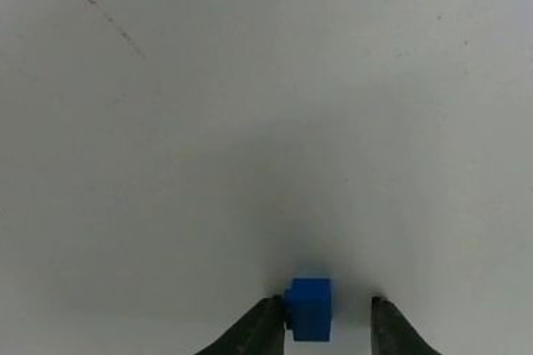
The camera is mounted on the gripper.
I want to know how far the blue brick is from the camera.
Answer: Depth: 138 millimetres.
Before I do anything, I need to know how wide the blue brick is.
Answer: I'd put it at 12 millimetres.
